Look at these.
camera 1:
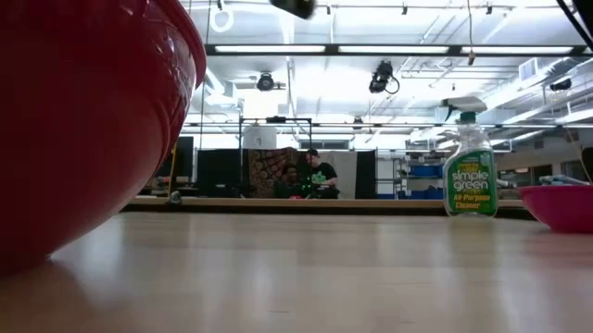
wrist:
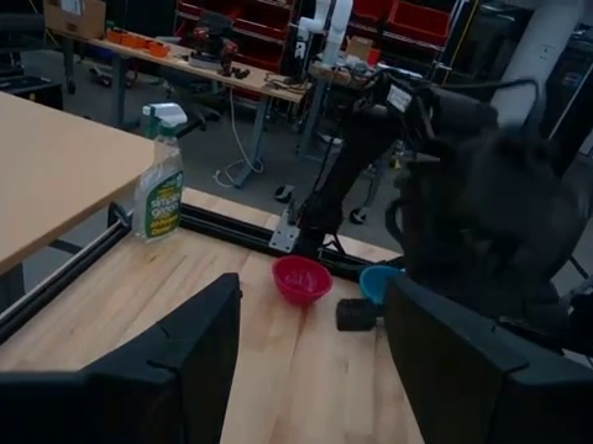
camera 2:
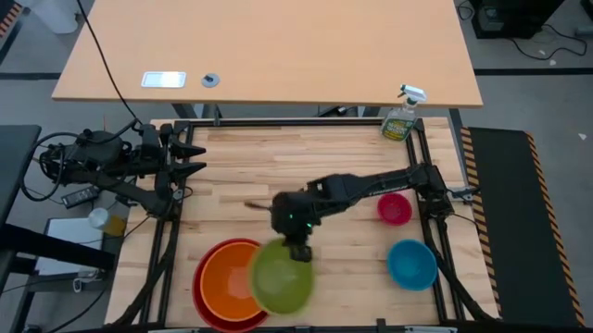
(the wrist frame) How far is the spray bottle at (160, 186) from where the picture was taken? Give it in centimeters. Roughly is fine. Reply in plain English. It's roughly 76 centimeters from the lens.
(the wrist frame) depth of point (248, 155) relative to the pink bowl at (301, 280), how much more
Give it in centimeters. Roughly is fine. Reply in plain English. Around 263 centimeters, I think.
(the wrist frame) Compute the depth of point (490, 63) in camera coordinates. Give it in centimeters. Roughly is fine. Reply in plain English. Roughly 506 centimeters from the viewpoint.
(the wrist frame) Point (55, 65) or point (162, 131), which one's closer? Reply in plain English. Point (162, 131) is nearer the lens.
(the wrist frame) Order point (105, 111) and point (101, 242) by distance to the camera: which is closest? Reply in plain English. Point (101, 242) is the nearer one.
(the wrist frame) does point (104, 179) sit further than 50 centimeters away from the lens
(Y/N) Y
